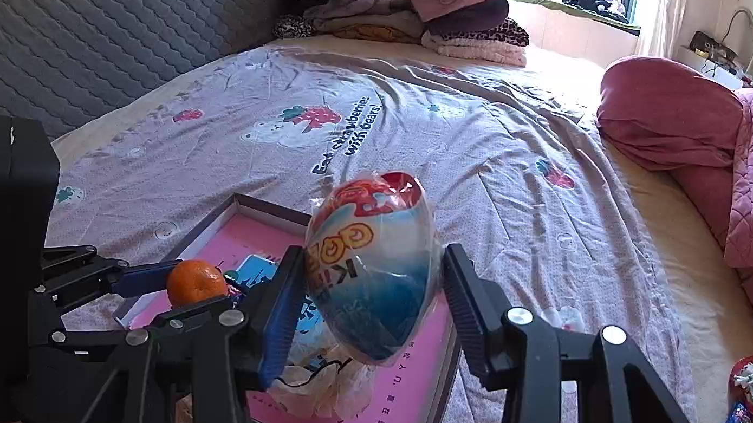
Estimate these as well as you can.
The width across the large toy egg works out to 4.3 cm.
Looking through the camera, the large toy egg is about 9.5 cm away.
